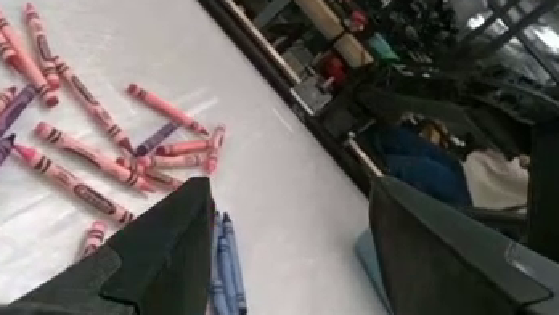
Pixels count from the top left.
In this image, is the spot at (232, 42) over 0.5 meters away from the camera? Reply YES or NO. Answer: YES
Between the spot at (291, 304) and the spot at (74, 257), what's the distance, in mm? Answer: 197
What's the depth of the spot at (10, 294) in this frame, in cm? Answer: 22.3
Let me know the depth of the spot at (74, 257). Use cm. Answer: 27.3
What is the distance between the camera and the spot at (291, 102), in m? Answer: 0.744
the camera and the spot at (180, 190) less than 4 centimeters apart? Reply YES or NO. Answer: NO
